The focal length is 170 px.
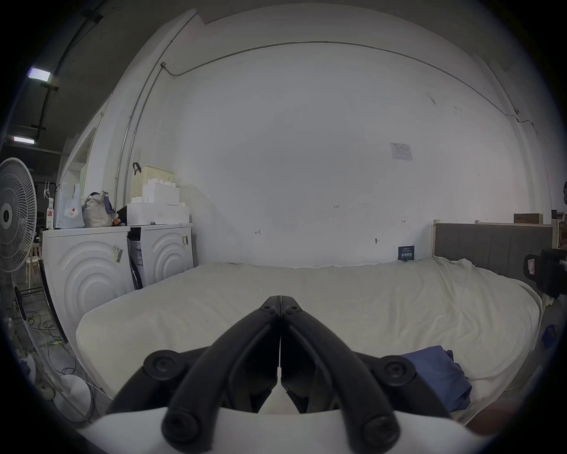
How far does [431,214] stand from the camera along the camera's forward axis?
1147mm

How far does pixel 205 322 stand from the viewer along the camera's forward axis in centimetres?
46.6

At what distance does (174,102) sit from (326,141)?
206.3 cm

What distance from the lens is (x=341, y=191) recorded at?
50.02 inches

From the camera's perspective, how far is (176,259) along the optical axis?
3.649 ft

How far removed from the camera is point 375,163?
122.1 cm

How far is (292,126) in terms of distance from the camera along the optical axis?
130.7 centimetres

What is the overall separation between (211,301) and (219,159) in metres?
1.275

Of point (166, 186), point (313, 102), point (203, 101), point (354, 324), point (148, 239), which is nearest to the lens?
point (354, 324)

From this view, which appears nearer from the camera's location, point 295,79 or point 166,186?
point 166,186

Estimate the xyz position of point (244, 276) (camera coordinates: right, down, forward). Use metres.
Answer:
(-0.240, 0.295, 0.971)

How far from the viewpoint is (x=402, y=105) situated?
113.6cm

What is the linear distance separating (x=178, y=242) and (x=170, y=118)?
1650 mm

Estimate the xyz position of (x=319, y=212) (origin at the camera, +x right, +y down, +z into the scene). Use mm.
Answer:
(282, -116, 1298)

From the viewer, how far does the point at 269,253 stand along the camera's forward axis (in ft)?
4.455

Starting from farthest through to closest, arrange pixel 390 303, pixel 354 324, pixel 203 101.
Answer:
pixel 203 101, pixel 390 303, pixel 354 324

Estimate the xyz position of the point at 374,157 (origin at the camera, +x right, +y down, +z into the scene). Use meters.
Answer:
(0.779, -0.602, 1.219)

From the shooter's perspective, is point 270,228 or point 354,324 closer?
point 354,324

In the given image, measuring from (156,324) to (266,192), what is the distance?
1.177 meters

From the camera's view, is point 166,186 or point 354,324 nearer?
point 354,324

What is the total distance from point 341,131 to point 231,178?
1048 millimetres

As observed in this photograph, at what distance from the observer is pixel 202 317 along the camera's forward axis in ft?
1.613

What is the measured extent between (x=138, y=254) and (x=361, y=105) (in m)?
2.157
